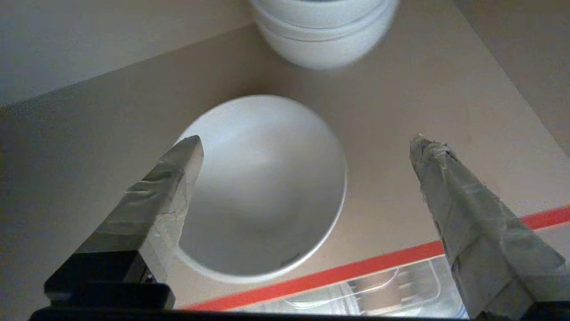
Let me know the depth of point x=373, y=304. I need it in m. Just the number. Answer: 0.37
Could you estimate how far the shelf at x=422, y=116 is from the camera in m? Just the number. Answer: 0.23
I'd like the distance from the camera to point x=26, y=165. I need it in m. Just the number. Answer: 0.29
